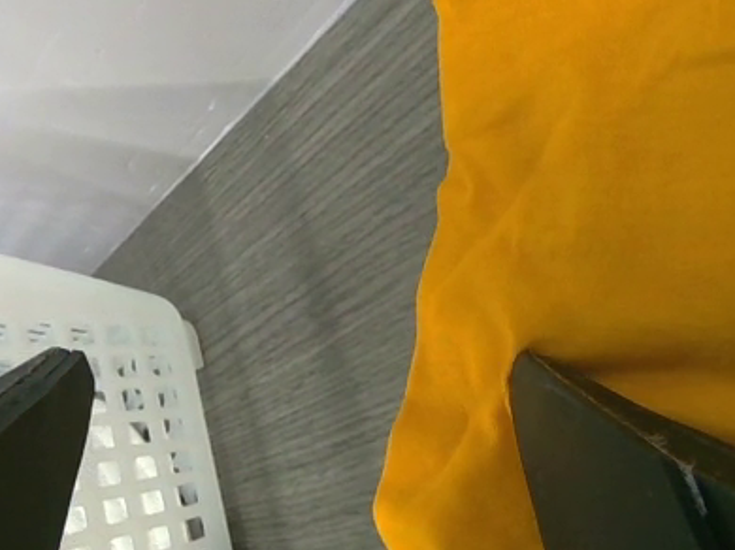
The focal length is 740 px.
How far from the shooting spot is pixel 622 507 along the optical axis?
0.10 meters

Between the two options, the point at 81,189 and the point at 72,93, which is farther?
the point at 81,189

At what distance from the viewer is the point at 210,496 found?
238mm

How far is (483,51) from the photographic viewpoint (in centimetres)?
15.3

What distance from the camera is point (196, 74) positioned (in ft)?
0.69

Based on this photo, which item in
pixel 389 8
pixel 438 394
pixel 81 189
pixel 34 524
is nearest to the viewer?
pixel 34 524

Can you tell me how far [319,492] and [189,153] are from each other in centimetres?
12.2

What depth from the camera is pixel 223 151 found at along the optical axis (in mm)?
247

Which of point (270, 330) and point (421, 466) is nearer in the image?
point (421, 466)

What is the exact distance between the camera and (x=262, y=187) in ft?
0.76

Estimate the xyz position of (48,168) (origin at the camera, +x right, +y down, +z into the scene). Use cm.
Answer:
(-10.5, -3.5, 23.6)

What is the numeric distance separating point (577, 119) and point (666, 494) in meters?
0.08

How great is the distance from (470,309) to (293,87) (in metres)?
0.10

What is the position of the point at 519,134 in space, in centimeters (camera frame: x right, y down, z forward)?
(3.0, -2.8, 15.0)

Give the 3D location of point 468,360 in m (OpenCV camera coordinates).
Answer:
(0.021, 0.018, 0.156)

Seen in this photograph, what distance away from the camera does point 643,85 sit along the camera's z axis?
0.13 metres

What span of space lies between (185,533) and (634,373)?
14.9 centimetres

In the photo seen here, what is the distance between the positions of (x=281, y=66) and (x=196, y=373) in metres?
0.11

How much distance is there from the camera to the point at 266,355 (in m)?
0.23

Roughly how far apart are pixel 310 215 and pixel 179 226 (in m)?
0.08

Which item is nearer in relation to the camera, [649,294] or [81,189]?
[649,294]

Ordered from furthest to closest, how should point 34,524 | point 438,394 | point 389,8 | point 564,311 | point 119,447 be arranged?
point 119,447 → point 389,8 → point 438,394 → point 564,311 → point 34,524

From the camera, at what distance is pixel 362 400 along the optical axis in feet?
0.65
